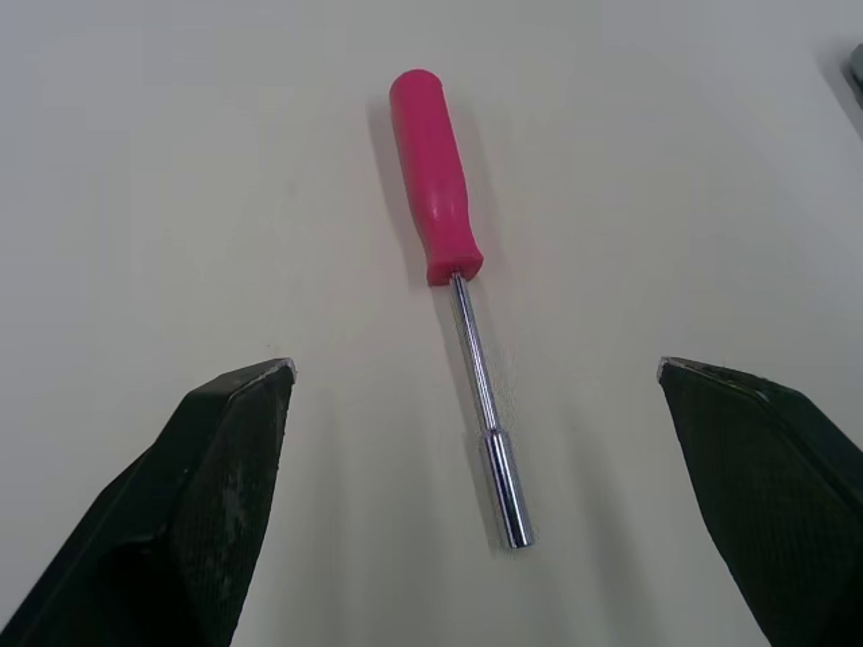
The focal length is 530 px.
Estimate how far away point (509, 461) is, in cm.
15.3
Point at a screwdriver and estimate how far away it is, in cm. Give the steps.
Pixel: (433, 171)
Endpoints: (409, 72), (520, 547)
Apparent size = √((520 − 409)² + (547 − 72)²) = 488 px
Real size ≈ 16.2 cm
Distance from the camera = focal length × real size / apparent size = 530 × 16.2 / 488 = 17.6 cm
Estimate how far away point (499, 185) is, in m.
0.205
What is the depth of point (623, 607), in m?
0.150
